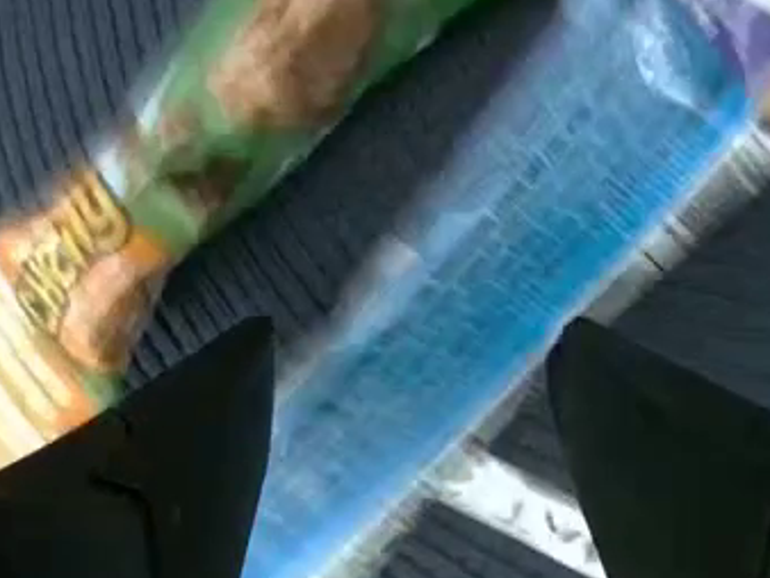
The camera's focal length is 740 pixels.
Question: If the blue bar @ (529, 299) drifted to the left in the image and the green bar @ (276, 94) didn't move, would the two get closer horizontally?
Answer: Yes

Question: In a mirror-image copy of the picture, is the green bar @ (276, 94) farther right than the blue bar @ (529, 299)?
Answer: Yes

